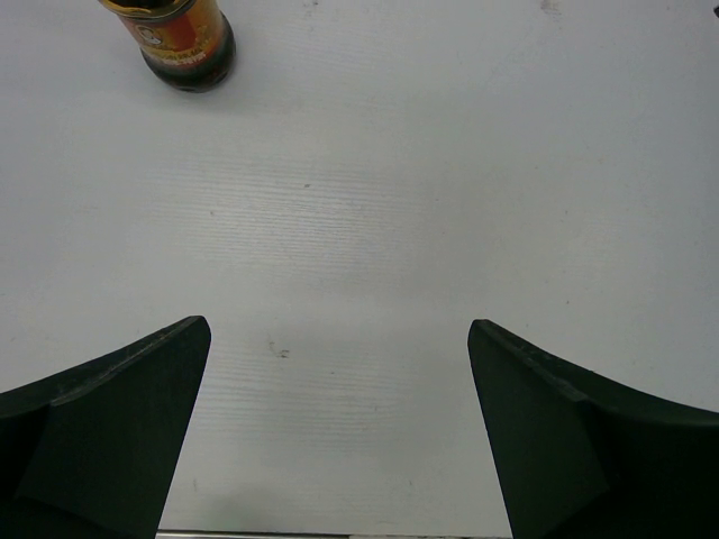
Point (49, 64) appears at a camera distance of 31.9 centimeters.
Point (223, 177) appears at a camera distance of 33.0 centimeters.
Point (458, 489) appears at a camera distance of 34.4 centimeters.
